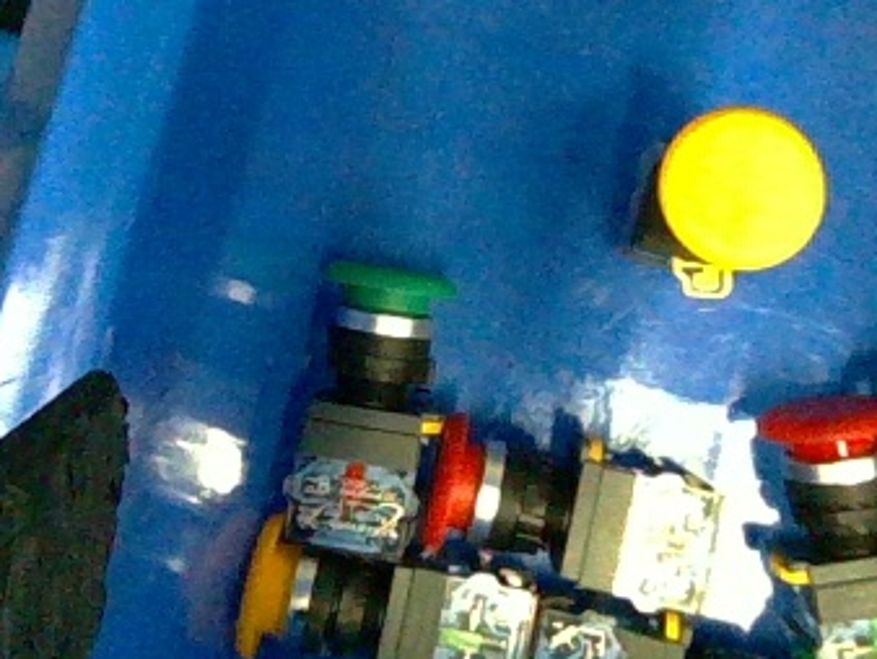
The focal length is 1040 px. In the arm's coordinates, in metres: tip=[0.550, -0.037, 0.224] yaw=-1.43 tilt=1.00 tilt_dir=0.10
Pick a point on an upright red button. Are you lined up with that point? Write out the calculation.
Upright red button: at (834, 431)
Spot straight below the gripper: (423, 585)
Error right in the image ≈ 0.099 m
Error up in the image ≈ 0.034 m
Image right, in the arm's axes = (cos(yaw), sin(yaw)) = (cos(-1.43), sin(-1.43)) = (0.140, -0.990)
Image up, in the arm's axes = (-sin(yaw), cos(yaw)) = (0.990, 0.140)
Move = error right × image right + error up × image up = 0.099 × (0.140, -0.990) + 0.034 × (0.990, 0.140) = (0.048, -0.093) m
Goal = tip + move = (0.550, -0.037) + (0.048, -0.093) = (0.598, -0.130) m
Length of the move = √(0.048² + (-0.093)²) = 0.105 m
Lined up (within 0.02 m)? 0.105 ≥ 0.02, so no
